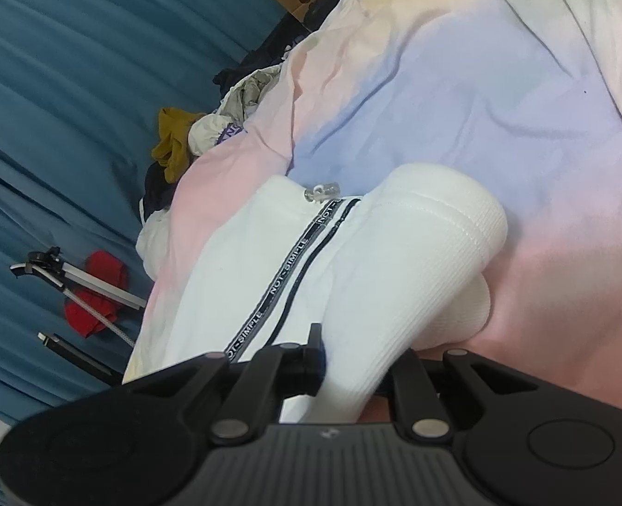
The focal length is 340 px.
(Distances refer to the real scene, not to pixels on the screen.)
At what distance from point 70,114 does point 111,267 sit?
726 millimetres

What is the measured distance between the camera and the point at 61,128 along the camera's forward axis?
1.15 meters

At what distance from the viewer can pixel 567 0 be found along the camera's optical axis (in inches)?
5.18

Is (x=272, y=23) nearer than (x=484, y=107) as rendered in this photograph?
No

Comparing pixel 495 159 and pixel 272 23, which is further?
pixel 272 23

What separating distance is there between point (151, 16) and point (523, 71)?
5.359 ft

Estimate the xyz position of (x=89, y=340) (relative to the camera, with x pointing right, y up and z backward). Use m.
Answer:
(-1.101, -0.431, -1.406)

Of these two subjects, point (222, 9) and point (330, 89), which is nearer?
point (330, 89)

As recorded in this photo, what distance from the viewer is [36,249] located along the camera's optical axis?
4.067ft

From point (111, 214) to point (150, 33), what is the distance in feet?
2.75

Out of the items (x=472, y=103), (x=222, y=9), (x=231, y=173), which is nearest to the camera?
(x=472, y=103)

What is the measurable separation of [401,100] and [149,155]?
1.40 metres

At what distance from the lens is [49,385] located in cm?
139.3

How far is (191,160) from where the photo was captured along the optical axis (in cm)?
107.9

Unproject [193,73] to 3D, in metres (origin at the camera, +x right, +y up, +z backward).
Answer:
(-0.542, 0.801, -1.335)

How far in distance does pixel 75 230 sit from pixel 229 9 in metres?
1.24

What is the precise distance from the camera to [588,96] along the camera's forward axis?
123mm

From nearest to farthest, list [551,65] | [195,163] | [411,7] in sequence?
[551,65], [411,7], [195,163]

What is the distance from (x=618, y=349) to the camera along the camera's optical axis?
0.09m

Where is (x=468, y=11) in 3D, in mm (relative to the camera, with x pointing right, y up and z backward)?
(129, 203, -213)

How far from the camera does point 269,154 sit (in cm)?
38.8

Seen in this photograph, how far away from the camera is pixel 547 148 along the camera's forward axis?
0.14m

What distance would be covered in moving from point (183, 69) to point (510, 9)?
149.0 centimetres
